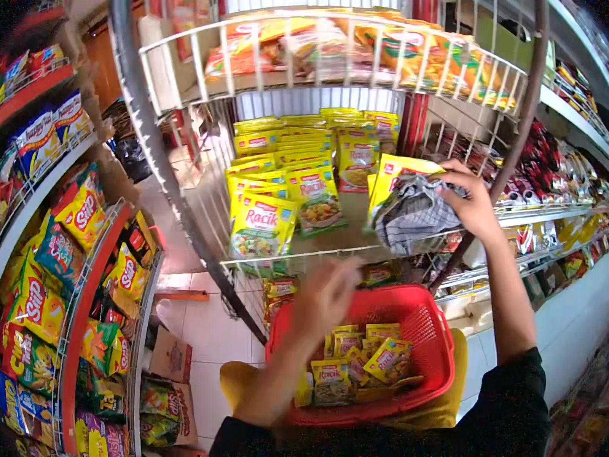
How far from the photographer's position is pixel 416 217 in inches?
12.68

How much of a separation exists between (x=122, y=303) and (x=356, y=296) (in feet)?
2.482

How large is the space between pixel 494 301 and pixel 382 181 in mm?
260

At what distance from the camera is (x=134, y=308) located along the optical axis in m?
0.636

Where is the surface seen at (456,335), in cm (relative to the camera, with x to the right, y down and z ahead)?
(43.5, 30.2, 51.6)

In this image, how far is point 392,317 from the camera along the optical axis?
0.594 metres

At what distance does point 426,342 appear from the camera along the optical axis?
19.23 inches

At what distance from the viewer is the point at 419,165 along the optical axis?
0.285 m

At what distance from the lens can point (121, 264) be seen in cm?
61.9

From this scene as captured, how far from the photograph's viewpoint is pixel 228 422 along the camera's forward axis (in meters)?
0.288

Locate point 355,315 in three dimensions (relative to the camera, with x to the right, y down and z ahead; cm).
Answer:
(14.7, 25.3, 63.7)

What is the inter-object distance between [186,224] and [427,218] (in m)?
0.334

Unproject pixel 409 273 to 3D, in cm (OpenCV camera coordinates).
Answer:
(32.1, 13.5, 66.0)

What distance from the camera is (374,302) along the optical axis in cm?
61.2

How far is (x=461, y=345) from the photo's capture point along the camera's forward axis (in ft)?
1.618
